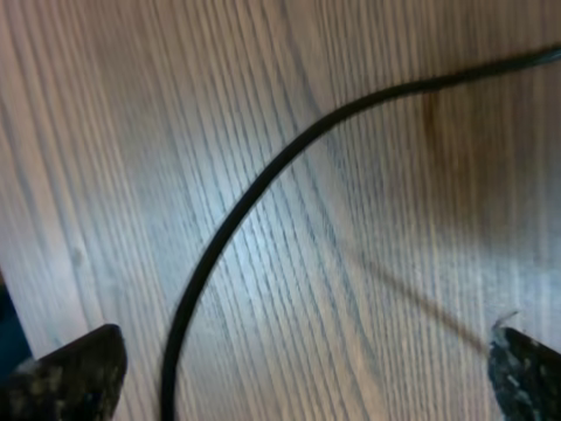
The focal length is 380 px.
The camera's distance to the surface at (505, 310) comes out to 154 millimeters.
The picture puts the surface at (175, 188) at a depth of 208 millimeters.
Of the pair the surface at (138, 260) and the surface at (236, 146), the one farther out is the surface at (138, 260).
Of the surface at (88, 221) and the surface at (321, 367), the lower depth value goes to the surface at (321, 367).
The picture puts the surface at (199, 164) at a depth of 198 millimeters.
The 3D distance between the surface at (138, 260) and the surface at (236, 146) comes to 98 millimeters.
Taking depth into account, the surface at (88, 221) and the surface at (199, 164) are 92 millimeters apart.
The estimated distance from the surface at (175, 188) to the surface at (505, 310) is 170 millimeters.
